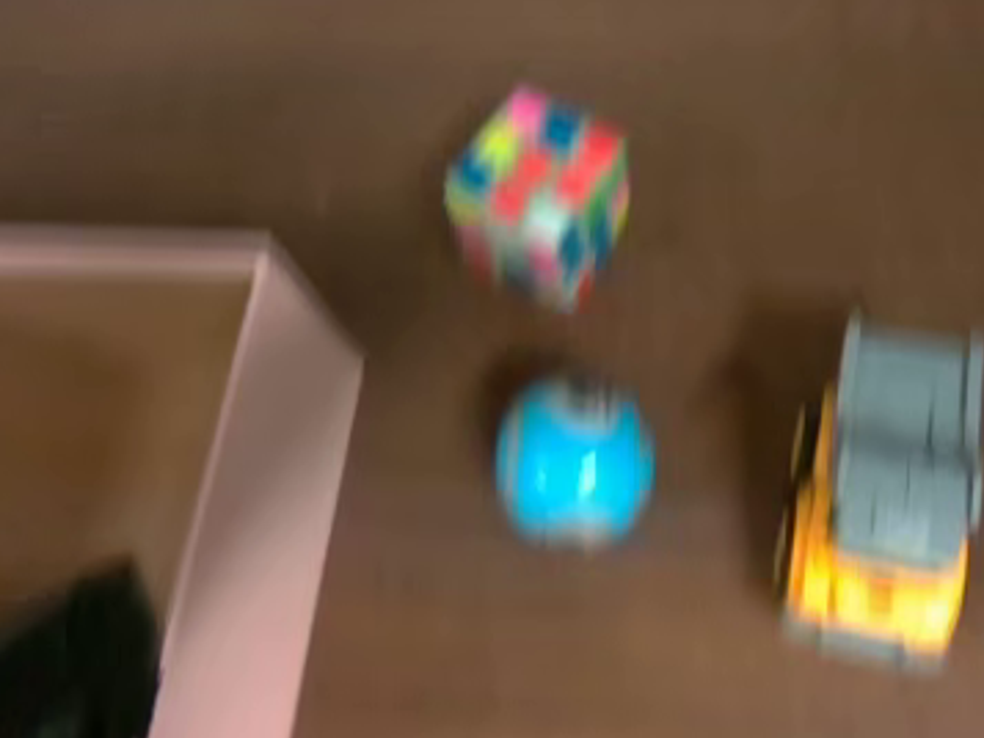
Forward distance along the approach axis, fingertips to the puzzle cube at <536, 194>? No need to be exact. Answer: approx. 265mm
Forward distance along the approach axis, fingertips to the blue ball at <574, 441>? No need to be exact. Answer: approx. 187mm
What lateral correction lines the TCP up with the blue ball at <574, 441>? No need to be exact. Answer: left by 6mm
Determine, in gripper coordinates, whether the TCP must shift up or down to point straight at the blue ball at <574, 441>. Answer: down
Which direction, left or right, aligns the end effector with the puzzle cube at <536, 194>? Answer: left
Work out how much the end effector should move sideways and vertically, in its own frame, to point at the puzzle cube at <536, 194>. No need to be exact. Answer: left by 22mm, then down by 46mm
